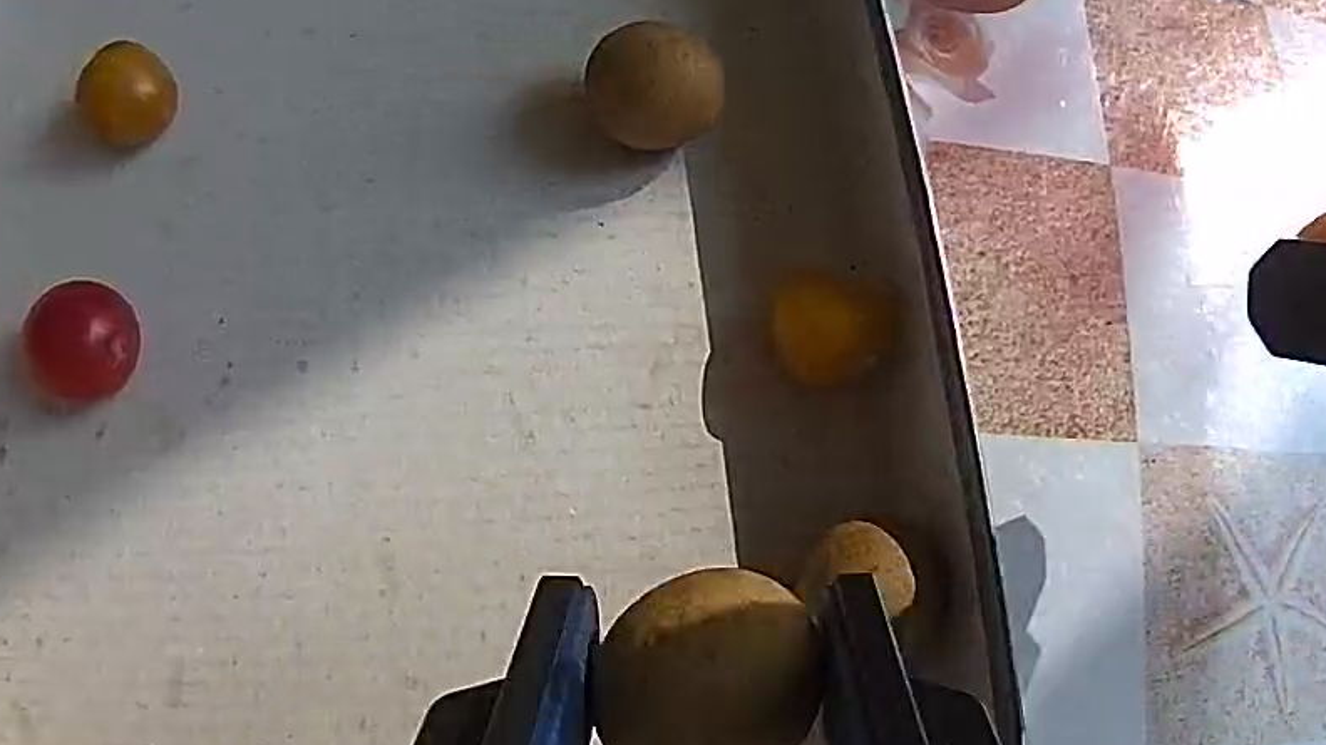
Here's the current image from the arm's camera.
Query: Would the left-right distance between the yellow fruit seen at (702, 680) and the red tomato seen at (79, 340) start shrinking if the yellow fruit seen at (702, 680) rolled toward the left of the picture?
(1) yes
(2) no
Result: 1
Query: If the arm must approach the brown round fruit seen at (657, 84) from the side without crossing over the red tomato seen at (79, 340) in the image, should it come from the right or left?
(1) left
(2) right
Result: 2
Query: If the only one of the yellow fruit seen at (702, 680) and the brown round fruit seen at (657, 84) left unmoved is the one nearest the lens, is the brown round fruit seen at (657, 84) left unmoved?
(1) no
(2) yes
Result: 1
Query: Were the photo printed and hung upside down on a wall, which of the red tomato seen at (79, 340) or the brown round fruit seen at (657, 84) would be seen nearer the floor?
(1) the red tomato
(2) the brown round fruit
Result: 2
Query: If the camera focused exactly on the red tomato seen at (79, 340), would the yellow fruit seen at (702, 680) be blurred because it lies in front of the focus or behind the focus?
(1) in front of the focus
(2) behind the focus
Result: 1
